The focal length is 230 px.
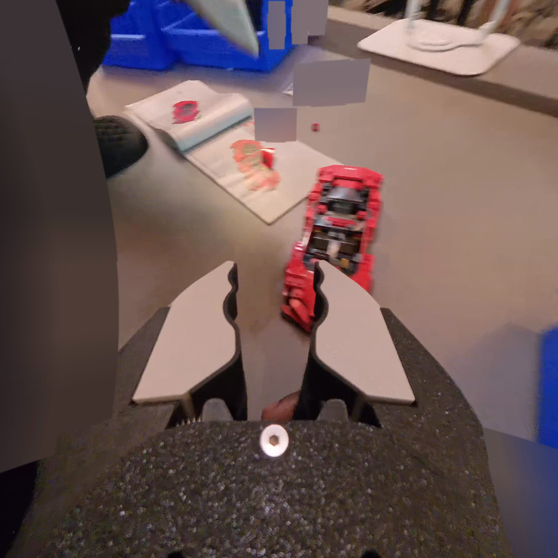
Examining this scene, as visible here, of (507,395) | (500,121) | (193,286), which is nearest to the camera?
(193,286)

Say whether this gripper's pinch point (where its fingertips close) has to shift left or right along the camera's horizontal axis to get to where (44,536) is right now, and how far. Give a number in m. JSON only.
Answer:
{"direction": "left", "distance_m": 0.039}

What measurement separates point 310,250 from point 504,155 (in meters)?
0.276

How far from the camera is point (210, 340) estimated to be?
0.078m

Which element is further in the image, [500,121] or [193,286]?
[500,121]

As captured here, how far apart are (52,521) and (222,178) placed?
312 millimetres

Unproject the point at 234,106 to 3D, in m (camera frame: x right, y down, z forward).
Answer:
(-0.065, -0.250, 0.339)

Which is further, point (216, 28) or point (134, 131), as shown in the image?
point (134, 131)

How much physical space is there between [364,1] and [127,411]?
354.0cm

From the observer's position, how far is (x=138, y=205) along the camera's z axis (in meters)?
0.288

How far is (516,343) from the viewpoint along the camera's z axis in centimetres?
17.9

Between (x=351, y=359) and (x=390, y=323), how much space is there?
0.024 m

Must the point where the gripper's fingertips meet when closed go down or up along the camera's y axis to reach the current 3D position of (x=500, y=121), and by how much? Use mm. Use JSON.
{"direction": "up", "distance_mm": 198}

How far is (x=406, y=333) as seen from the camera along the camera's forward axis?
82 millimetres

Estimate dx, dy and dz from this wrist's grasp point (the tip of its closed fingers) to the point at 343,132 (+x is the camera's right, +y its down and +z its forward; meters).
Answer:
(0.091, -0.195, 0.181)

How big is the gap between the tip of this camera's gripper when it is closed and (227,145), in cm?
27.0

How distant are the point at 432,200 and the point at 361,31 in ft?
1.591

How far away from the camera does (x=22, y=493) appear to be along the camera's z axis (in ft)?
0.542

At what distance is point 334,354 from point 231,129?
0.380 meters

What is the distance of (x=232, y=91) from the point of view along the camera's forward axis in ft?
1.333

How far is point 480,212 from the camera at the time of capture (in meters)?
0.242

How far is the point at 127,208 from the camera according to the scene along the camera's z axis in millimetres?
287

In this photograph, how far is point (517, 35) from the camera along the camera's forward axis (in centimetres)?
185.9

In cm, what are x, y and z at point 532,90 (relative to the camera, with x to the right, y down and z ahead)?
(36.2, -26.9, 33.4)

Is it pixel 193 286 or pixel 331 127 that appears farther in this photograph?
pixel 331 127

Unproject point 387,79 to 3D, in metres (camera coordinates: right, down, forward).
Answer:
(0.178, -0.327, 0.384)

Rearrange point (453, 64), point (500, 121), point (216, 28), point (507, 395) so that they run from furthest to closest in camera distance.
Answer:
point (453, 64)
point (500, 121)
point (507, 395)
point (216, 28)
